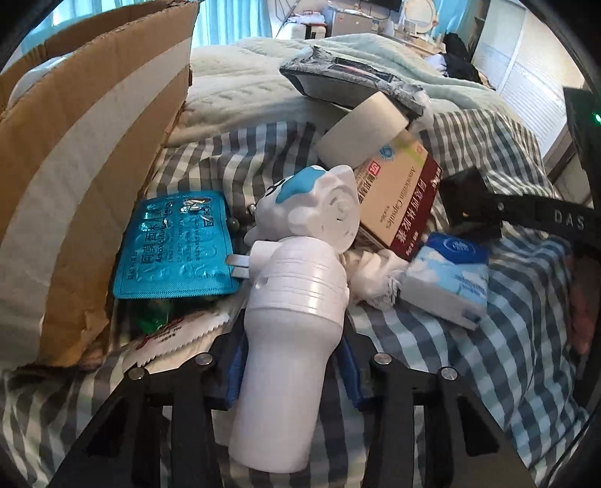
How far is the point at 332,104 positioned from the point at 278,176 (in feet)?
0.361

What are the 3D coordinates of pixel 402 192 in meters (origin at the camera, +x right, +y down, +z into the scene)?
(0.081, -0.047, 0.153)

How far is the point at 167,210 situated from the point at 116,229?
0.154ft

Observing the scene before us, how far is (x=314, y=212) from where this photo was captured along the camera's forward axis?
105 millimetres

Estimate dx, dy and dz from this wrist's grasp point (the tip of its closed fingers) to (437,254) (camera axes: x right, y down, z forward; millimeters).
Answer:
(101, -36, 7)

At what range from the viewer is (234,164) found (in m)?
0.165

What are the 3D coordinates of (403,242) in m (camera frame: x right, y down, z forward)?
(0.079, -0.010, 0.150)

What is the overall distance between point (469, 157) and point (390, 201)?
0.175m

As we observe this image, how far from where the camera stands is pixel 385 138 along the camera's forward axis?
12.4 cm

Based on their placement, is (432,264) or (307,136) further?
(307,136)

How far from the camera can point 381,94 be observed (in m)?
0.119

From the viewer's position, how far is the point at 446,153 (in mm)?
197

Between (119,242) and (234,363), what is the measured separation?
0.097 m

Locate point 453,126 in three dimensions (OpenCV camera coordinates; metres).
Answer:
(0.187, -0.150, 0.186)

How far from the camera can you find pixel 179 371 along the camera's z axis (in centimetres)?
6.7

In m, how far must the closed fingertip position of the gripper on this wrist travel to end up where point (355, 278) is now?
0.043

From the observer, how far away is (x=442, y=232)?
6.22 inches

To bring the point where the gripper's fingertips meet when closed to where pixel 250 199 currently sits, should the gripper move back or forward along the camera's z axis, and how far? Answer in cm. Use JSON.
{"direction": "forward", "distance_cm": 3.2}

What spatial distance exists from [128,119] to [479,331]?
228 millimetres

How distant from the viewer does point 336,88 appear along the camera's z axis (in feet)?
0.482

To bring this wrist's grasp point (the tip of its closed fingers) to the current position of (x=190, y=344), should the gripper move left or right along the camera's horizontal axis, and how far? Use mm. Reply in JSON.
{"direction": "left", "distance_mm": 50}

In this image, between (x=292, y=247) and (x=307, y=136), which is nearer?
(x=292, y=247)

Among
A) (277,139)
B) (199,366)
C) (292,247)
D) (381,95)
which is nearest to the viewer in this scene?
(199,366)

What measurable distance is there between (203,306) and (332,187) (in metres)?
0.091

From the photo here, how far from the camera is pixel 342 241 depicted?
4.71 inches

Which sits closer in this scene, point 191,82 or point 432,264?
point 432,264

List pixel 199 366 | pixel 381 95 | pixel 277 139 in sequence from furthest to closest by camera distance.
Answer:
pixel 277 139 > pixel 381 95 > pixel 199 366
